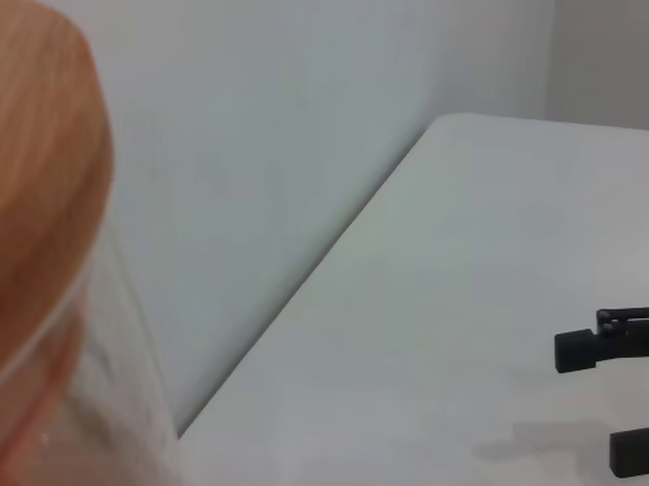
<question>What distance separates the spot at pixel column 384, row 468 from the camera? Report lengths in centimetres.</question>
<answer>41.7 centimetres, roughly.</answer>
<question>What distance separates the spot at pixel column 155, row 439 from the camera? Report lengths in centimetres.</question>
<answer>43.9 centimetres, roughly.</answer>
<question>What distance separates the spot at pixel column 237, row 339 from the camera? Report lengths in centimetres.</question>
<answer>50.5 centimetres, roughly.</answer>
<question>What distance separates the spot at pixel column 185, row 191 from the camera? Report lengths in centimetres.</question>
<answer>42.3 centimetres, roughly.</answer>
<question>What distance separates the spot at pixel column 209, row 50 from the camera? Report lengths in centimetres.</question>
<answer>41.5 centimetres, roughly.</answer>
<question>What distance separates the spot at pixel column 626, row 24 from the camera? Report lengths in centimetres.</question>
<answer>107.2 centimetres, roughly.</answer>
